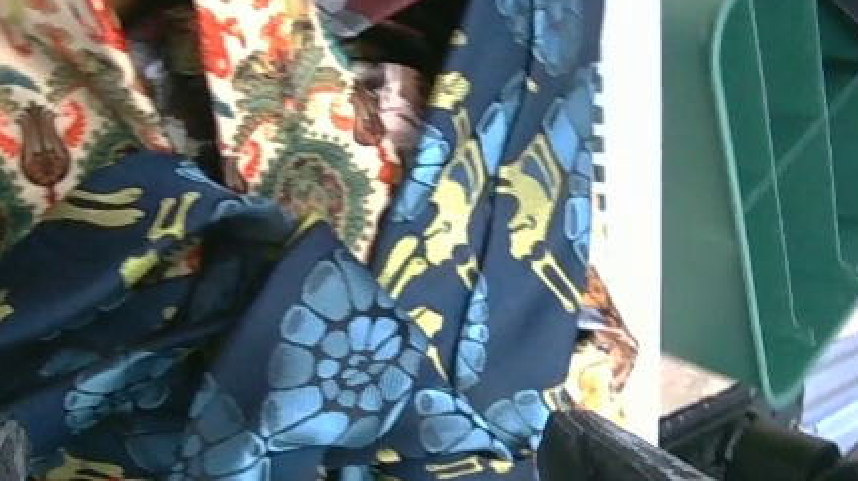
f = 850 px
the green compartment tray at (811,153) L-R distance from jaws = right 26.4 cm
axial distance tip to the green compartment tray = 28.4 cm
